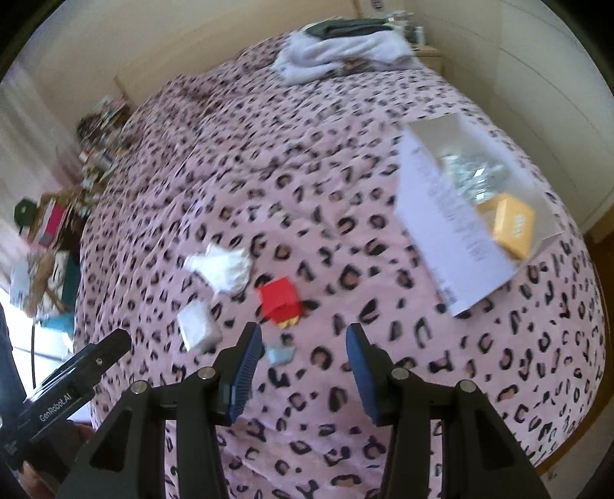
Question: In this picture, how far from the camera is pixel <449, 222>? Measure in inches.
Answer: The estimated depth of pixel <449, 222> from the camera is 8.0 in.

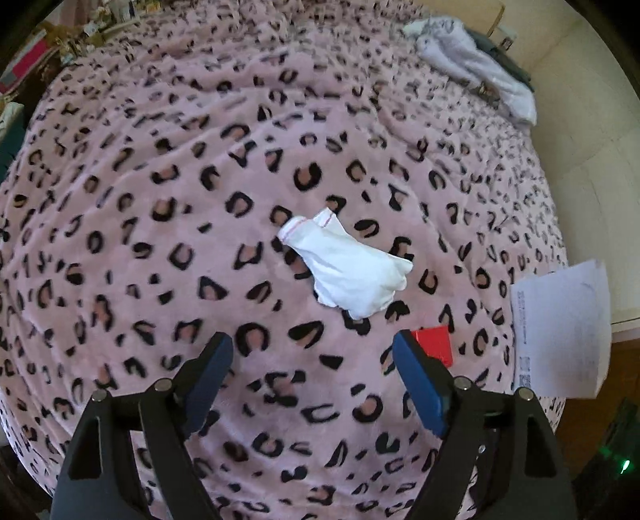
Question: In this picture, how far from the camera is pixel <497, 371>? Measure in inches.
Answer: The estimated depth of pixel <497, 371> from the camera is 10.7 in.

